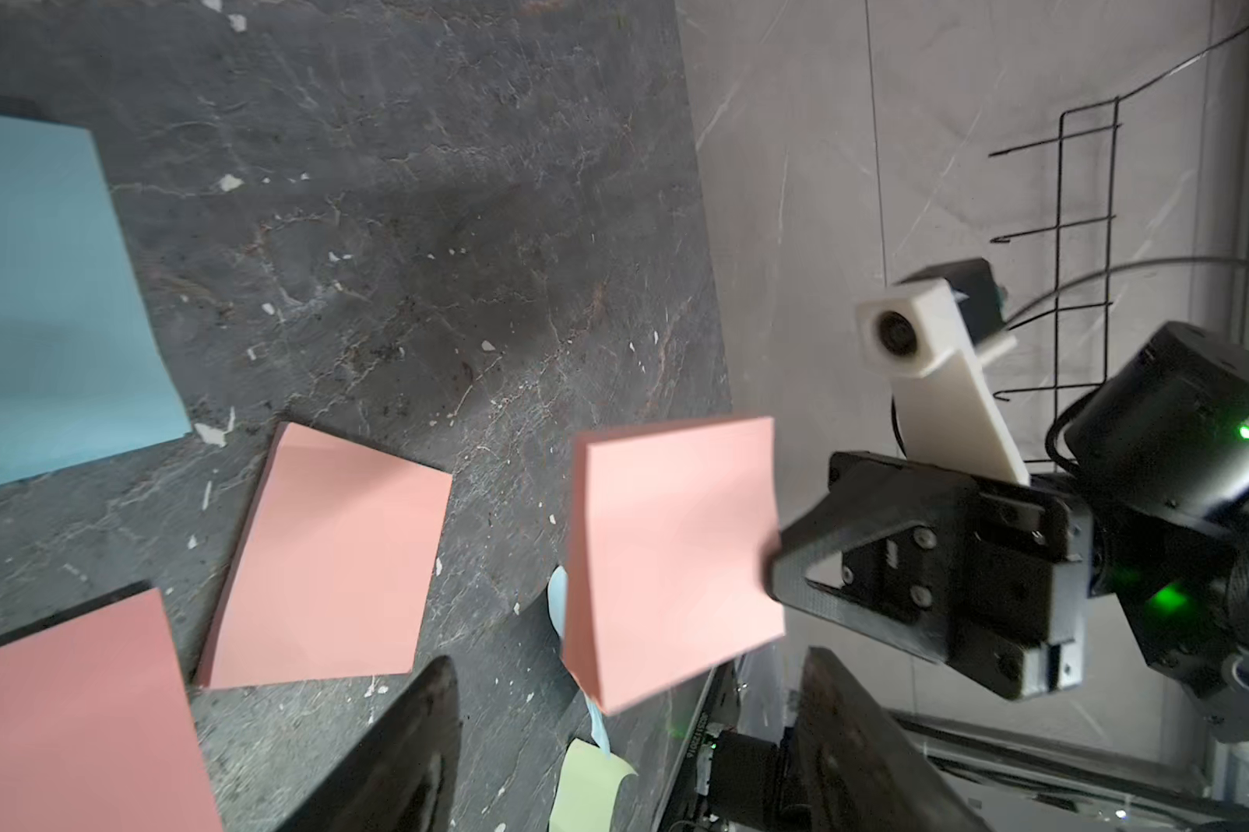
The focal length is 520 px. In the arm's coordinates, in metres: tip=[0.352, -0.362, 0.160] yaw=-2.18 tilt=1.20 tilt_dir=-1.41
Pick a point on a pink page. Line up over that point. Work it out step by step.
Pink page: pixel (329, 578)
Spot straight below the gripper: (237, 623)
Gap right in the image ~ 0.027 m
Gap up in the image ~ 0.010 m
Image right, in the arm's axes = (cos(yaw), sin(yaw)) = (cos(-2.18), sin(-2.18)) = (-0.572, -0.820)
Image up, in the arm's axes = (-sin(yaw), cos(yaw)) = (0.820, -0.572)
Move = gap right * image right + gap up * image up = 0.027 * (-0.572, -0.820) + 0.010 * (0.820, -0.572) = (-0.007, -0.028) m
Target = tip + move = (0.352, -0.362) + (-0.007, -0.028) = (0.345, -0.390) m
Length of the move = sqrt((-0.007)**2 + (-0.028)**2) = 0.029 m
Already lined up (within 0.02 m)? 0.029 >= 0.02, so no
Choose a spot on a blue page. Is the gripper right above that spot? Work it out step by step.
Blue page: pixel (28, 384)
Spot straight below the gripper: (237, 623)
Gap right in the image ~ -0.057 m
Gap up in the image ~ 0.055 m
Image right, in the arm's axes = (cos(yaw), sin(yaw)) = (cos(-2.18), sin(-2.18)) = (-0.572, -0.820)
Image up, in the arm's axes = (-sin(yaw), cos(yaw)) = (0.820, -0.572)
Move = gap right * image right + gap up * image up = -0.057 * (-0.572, -0.820) + 0.055 * (0.820, -0.572) = (0.078, 0.015) m
Target = tip + move = (0.352, -0.362) + (0.078, 0.015) = (0.430, -0.347) m
Length of the move = sqrt(0.078**2 + 0.015**2) = 0.079 m
Lined up (within 0.02 m)? 0.079 >= 0.02, so no
